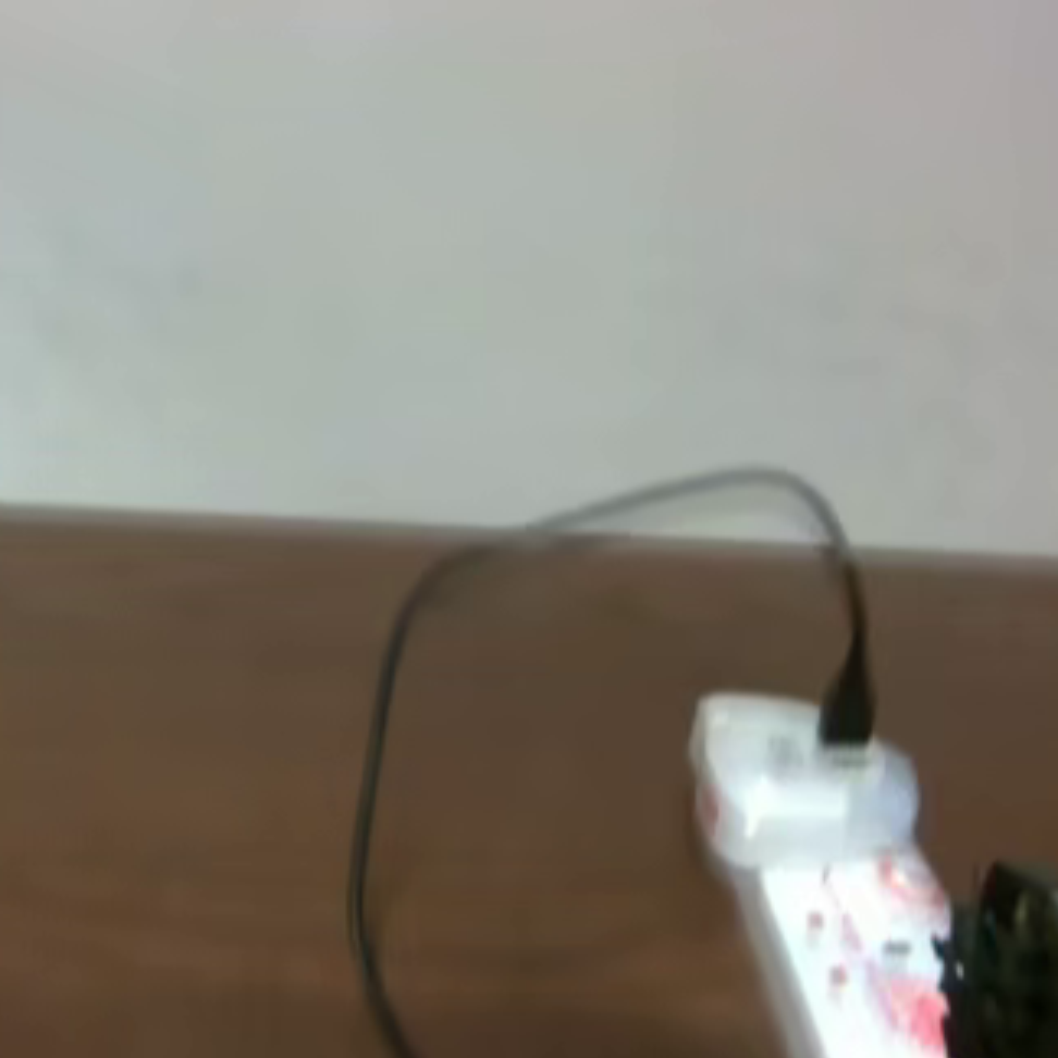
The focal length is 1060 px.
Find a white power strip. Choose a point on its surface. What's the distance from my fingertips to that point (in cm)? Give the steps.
Where the fingertips would meet: pixel (409, 971), depth ≈ 9.5 cm
White power strip: pixel (801, 801), depth ≈ 34.9 cm
Forward = object depth - fingertip depth = 34.9 - 9.5 = 25.4 cm
Right of the fingertips ≈ 12.9 cm
Down from the fingertips ≈ 3.8 cm
Distance = √(forward² + right² + down²) = √(25.4² + 12.9² + 3.8²) = 28.7 cm
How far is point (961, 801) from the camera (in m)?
0.42
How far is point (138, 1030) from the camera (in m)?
0.32
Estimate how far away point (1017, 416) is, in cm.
58.1
